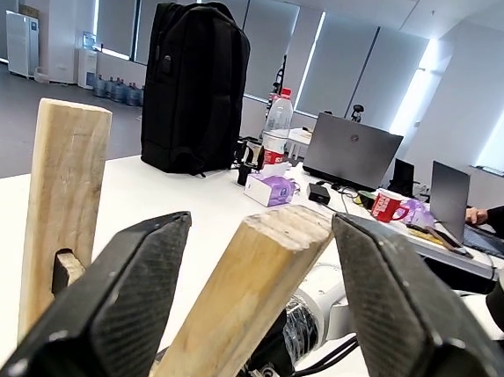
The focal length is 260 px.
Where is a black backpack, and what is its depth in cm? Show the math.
Location: (200, 48)
Edge pixels: (146, 81), (243, 93)
Span in pixels = √((243 - 146)² + (93 - 81)²) = 98 px
Physical span ≈ 25.2 cm
Depth = focal length × physical span / span in pixels = 260 × 25.2 / 98 = 66.9 cm
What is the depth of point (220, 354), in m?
0.119
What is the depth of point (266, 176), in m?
0.749
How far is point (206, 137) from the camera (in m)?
0.725
